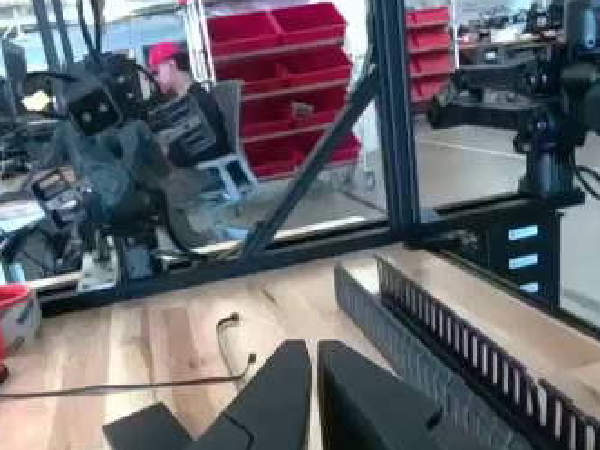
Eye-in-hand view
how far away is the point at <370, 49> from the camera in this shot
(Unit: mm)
737 millimeters.

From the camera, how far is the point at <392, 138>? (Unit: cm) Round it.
76 centimeters.

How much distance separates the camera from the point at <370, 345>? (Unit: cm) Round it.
54 centimeters.

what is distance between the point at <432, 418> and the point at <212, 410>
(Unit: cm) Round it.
41 centimeters.

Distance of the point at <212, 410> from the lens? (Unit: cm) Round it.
46 centimeters.

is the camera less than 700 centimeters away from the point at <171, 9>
Yes.

